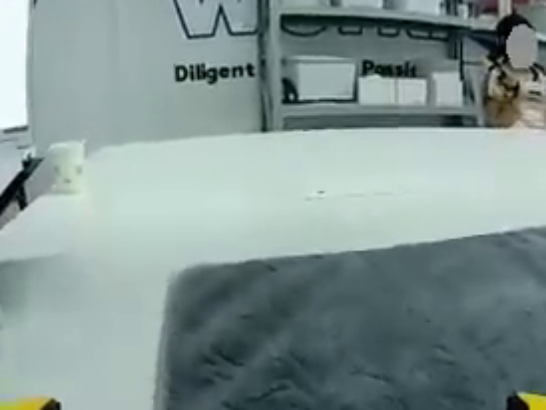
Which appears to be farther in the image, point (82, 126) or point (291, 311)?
point (82, 126)

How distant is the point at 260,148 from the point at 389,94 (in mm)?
1803

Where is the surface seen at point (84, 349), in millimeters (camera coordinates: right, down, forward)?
(-142, 107, 280)

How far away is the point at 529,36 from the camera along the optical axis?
1.678 metres

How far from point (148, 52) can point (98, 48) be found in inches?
13.65

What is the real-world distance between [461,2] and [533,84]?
1528mm

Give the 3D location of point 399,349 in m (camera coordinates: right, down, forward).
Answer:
(0.087, 0.099, 0.268)

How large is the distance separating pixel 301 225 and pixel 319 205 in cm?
7.5

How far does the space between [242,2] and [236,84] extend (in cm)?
57.3

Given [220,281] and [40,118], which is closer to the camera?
[220,281]

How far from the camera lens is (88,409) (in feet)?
0.728

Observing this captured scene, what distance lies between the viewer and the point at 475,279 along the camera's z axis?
35.0 cm

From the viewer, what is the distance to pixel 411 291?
339 millimetres

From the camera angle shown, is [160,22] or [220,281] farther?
[160,22]

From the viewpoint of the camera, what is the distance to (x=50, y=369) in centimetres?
25.6

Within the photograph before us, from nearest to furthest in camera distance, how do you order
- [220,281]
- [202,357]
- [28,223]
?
1. [202,357]
2. [220,281]
3. [28,223]

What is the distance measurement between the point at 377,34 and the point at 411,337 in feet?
9.637

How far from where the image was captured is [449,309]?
30.9 centimetres

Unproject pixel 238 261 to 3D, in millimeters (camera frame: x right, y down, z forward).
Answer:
(-35, 56, 413)

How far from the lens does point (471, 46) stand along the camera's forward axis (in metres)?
2.899

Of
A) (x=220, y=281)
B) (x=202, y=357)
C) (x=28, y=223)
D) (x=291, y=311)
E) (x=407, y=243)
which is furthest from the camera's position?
(x=28, y=223)

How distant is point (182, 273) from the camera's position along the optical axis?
38.8cm

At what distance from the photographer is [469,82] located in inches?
109.39
